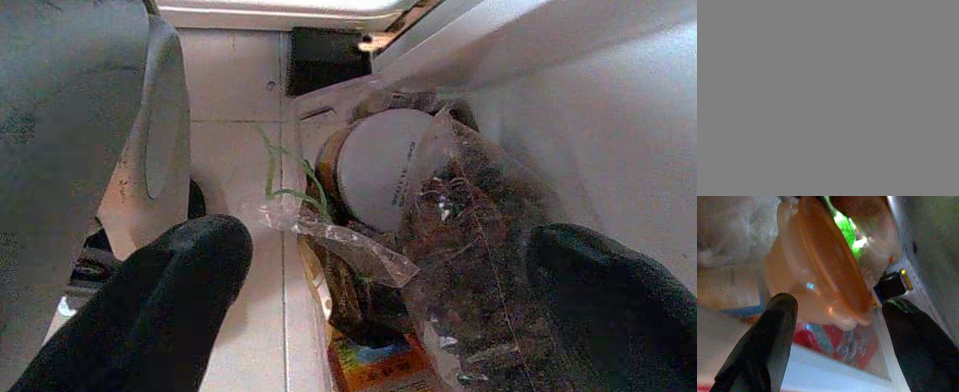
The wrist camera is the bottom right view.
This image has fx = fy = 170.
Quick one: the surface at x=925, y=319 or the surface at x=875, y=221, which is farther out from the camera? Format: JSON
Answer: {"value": "surface at x=875, y=221"}
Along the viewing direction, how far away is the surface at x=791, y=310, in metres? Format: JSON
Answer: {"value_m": 0.085}
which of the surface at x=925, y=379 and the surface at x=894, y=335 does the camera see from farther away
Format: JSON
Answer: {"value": "surface at x=894, y=335"}
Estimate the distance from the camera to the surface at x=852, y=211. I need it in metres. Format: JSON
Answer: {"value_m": 0.277}
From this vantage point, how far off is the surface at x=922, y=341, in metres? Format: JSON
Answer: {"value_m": 0.066}
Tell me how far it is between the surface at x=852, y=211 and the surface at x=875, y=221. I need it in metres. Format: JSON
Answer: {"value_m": 0.052}
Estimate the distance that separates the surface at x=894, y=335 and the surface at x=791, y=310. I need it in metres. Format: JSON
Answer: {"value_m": 0.056}
